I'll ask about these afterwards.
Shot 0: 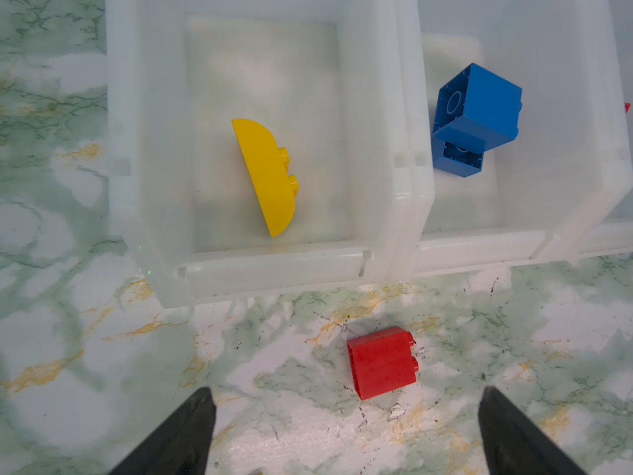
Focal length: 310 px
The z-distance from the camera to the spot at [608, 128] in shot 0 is 15.2 cm.
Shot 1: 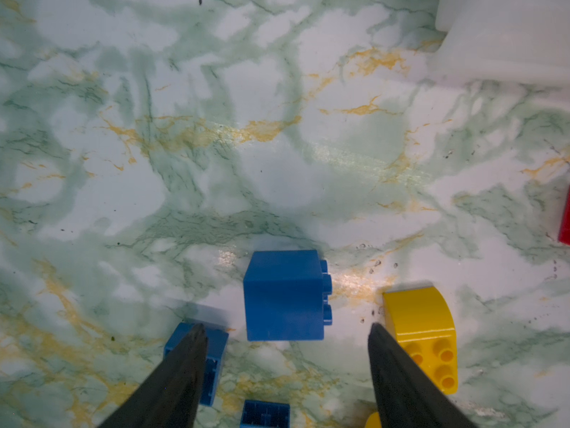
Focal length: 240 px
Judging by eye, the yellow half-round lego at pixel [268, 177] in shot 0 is 17.3 cm from the camera.
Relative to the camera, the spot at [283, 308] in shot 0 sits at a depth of 20.5 cm.
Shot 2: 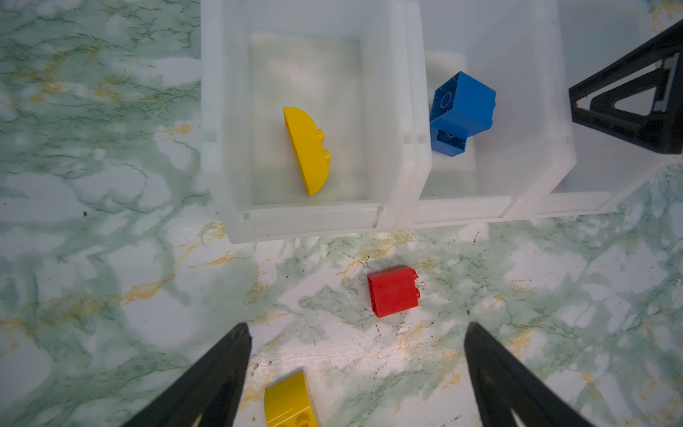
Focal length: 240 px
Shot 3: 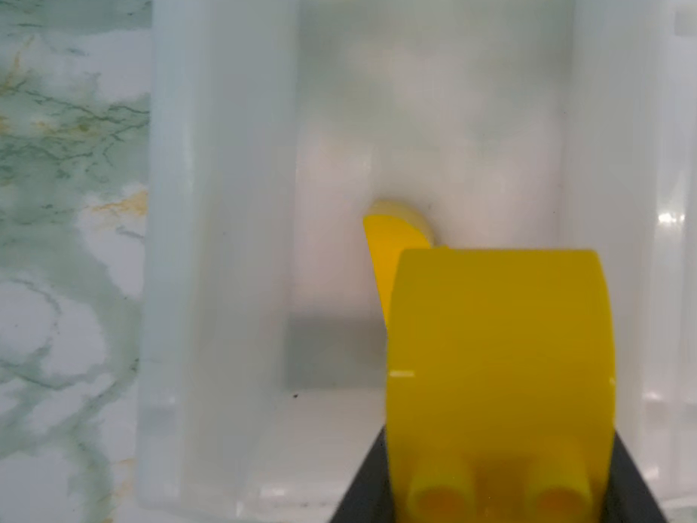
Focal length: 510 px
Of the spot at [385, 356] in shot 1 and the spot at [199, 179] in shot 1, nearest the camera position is the spot at [385, 356] in shot 1.
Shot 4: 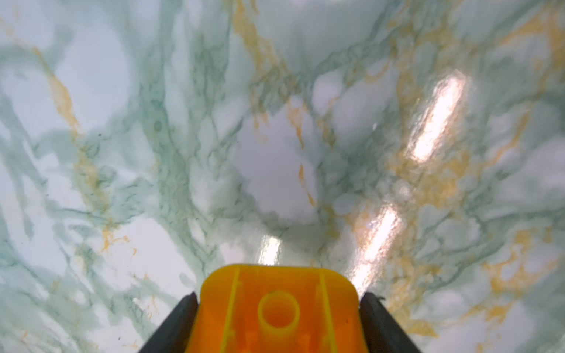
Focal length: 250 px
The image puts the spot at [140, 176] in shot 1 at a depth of 14.1 cm.
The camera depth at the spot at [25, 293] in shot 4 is 19.0 cm.
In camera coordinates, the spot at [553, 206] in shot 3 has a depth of 18.2 cm.
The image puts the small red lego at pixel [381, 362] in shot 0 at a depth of 19.5 cm.
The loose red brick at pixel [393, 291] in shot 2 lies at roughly 20.7 cm from the camera.
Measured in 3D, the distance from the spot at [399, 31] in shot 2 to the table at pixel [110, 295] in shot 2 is 26.8 cm.
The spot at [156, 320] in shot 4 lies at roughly 17.2 cm from the camera.
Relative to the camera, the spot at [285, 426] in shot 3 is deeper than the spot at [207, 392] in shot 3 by 5.4 cm.
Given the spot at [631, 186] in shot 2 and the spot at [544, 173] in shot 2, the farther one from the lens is the spot at [631, 186] in shot 2.
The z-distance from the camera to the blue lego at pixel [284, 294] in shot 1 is 12.0 cm.
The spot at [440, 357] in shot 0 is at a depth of 21.6 cm.
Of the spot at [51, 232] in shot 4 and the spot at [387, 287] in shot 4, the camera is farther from the spot at [51, 232] in shot 4.
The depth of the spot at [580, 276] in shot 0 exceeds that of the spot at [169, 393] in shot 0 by 4.2 cm.
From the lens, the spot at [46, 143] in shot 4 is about 12.6 cm away.
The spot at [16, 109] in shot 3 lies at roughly 20.4 cm from the camera.
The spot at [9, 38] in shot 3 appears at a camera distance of 19.9 cm.
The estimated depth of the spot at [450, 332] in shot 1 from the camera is 13.6 cm.
